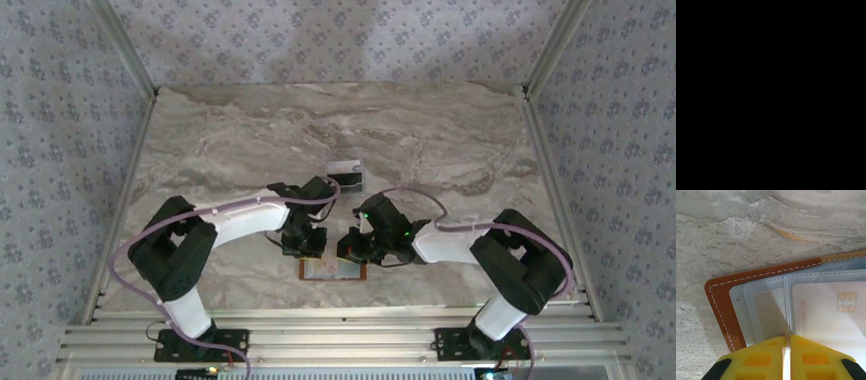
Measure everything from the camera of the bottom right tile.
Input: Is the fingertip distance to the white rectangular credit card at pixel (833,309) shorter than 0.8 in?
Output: no
